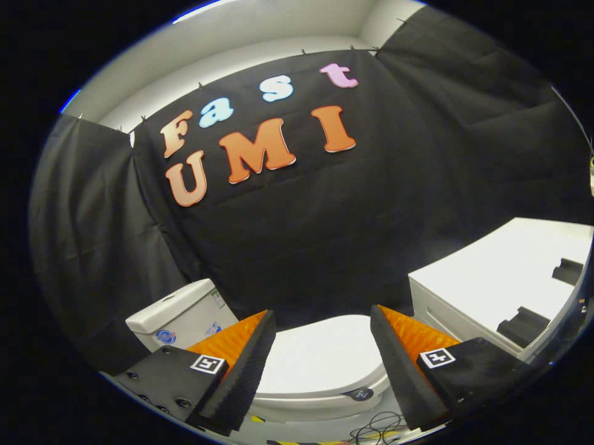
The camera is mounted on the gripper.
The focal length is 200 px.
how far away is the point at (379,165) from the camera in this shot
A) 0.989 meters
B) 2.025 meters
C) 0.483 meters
A
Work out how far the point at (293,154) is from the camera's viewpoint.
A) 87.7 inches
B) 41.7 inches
B
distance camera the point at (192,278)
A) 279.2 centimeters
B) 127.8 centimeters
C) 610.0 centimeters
B
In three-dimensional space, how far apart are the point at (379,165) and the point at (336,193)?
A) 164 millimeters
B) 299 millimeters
B
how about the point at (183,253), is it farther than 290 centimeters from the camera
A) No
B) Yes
A
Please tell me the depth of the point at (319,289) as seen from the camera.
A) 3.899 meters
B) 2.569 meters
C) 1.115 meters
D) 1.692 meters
C
